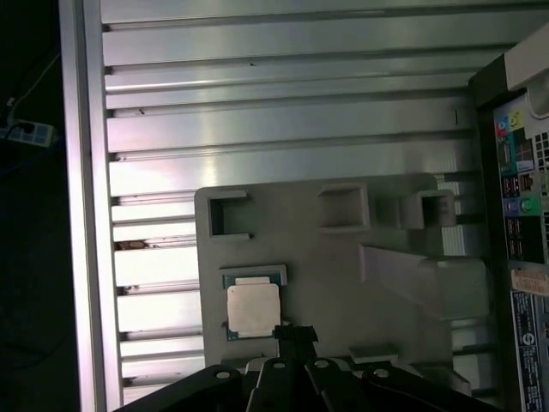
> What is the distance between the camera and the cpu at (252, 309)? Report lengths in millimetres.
279 mm
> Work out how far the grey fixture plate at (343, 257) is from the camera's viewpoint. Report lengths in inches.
11.7 in
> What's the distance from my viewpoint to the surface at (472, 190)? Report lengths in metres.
0.311 m
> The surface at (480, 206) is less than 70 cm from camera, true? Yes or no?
Yes
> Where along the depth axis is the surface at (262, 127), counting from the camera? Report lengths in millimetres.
306 mm
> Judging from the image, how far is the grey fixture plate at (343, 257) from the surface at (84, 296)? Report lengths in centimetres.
23.0 cm
